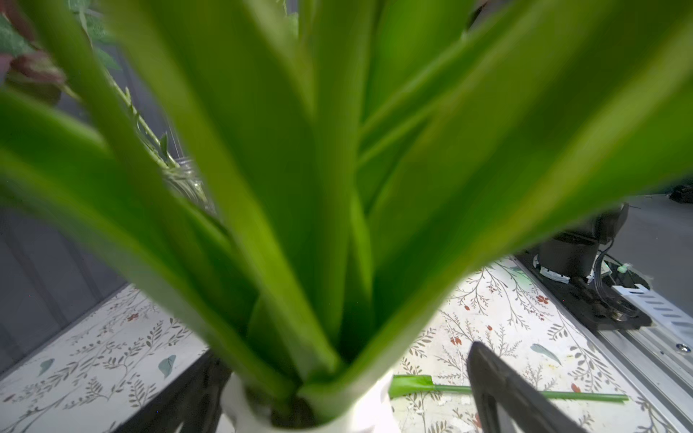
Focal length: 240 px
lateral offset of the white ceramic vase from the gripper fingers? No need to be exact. Right by 6 millimetres.
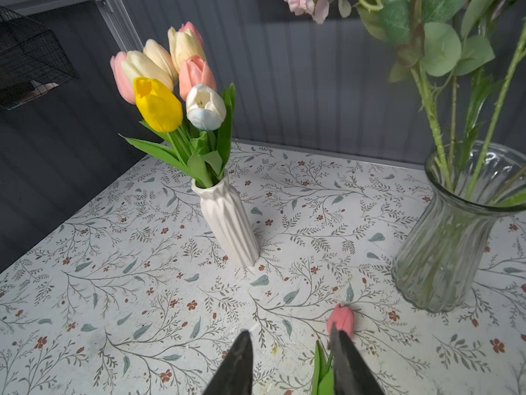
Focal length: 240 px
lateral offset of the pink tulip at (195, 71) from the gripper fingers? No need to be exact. Left by 90 millimetres.
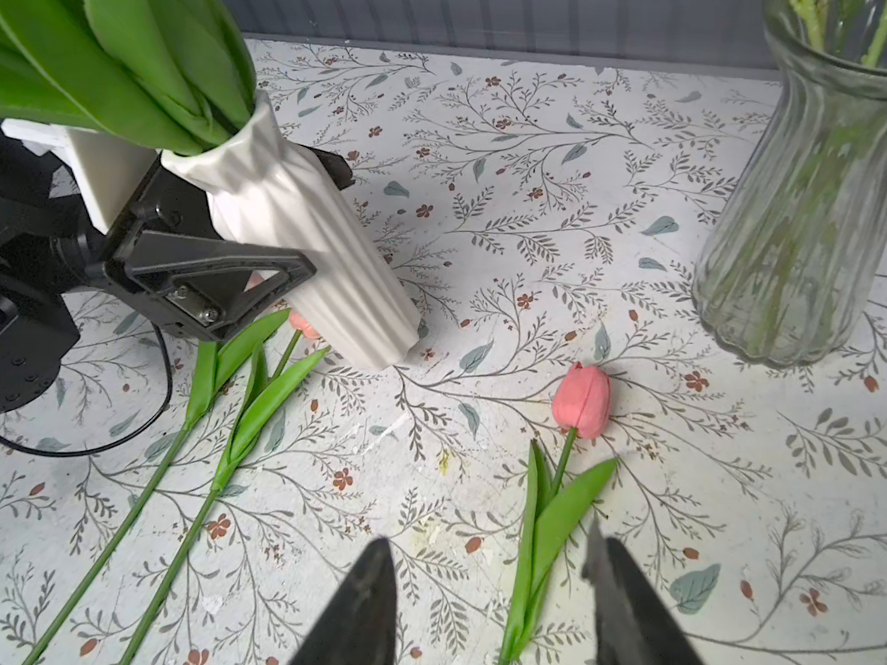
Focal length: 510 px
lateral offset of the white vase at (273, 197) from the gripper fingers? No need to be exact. Left by 109 millimetres.
